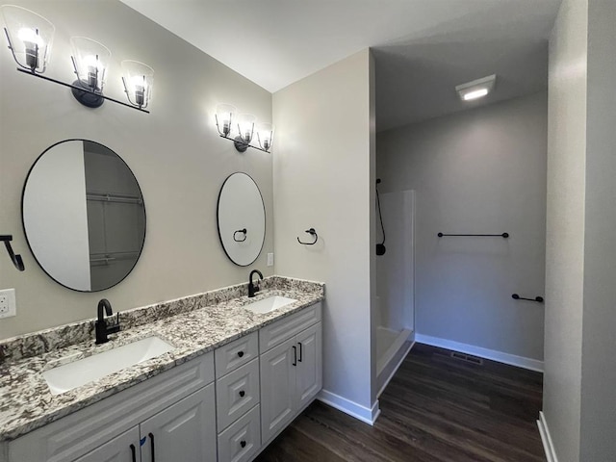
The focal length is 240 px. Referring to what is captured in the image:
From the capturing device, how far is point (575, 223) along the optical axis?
1.13 metres

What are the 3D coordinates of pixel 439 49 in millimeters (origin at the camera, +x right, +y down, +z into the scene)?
(935, -1292, 1729)

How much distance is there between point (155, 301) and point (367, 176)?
161cm

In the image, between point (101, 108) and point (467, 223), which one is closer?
point (101, 108)

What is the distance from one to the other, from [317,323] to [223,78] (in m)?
2.06

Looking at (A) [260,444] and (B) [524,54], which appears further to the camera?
(B) [524,54]

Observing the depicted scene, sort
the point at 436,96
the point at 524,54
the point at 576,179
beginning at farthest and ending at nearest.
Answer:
the point at 436,96 > the point at 524,54 > the point at 576,179

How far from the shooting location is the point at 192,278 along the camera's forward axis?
1677mm

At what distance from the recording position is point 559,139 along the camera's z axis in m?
1.37

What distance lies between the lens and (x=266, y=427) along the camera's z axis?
1468 millimetres

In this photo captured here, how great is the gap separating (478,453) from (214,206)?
7.78 feet

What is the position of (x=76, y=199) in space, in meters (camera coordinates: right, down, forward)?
(-1.16, -0.16, 1.22)

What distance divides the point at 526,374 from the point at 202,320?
2901 mm

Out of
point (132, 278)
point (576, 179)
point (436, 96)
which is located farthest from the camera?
point (436, 96)

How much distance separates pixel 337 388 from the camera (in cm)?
193

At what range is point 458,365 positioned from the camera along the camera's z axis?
2438 mm

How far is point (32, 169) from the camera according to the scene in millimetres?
1093

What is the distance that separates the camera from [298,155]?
83.2 inches

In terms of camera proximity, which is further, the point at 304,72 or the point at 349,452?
the point at 304,72

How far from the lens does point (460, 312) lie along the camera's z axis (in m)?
2.69

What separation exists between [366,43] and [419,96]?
3.12ft

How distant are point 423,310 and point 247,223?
2.33 metres

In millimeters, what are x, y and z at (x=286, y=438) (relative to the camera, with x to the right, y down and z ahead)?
(-145, 1392, 1630)
